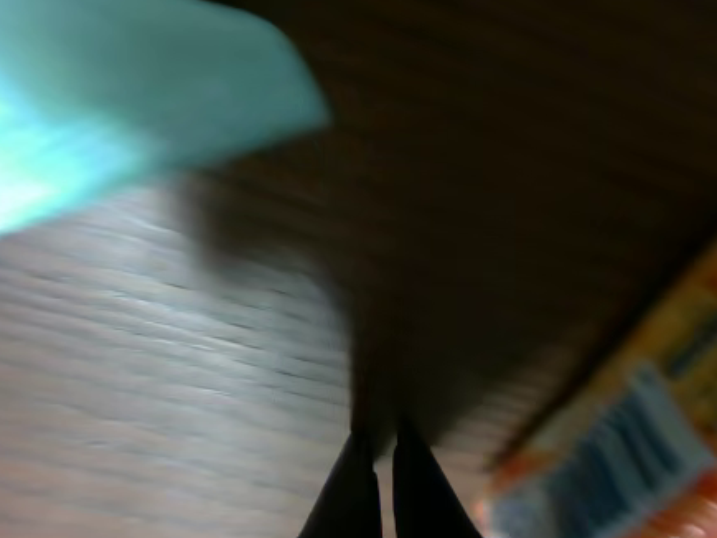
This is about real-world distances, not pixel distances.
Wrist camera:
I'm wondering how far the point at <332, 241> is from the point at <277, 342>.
20 mm

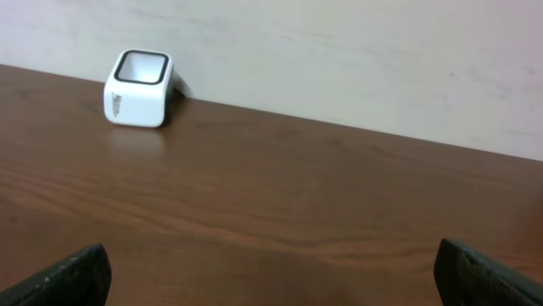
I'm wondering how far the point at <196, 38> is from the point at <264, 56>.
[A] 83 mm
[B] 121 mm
B

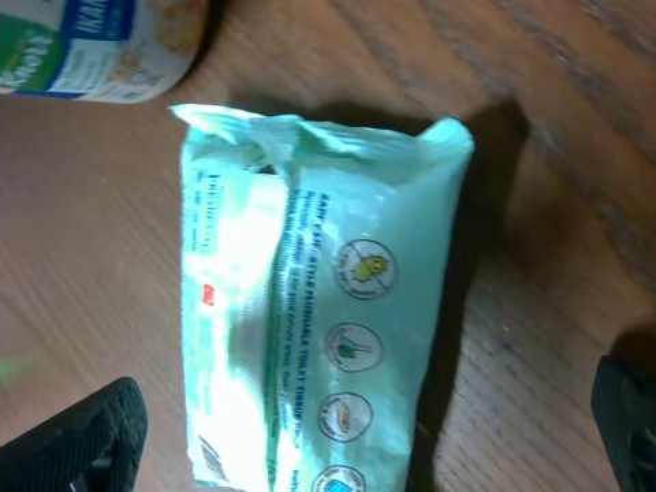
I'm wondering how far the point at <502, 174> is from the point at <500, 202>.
6 mm

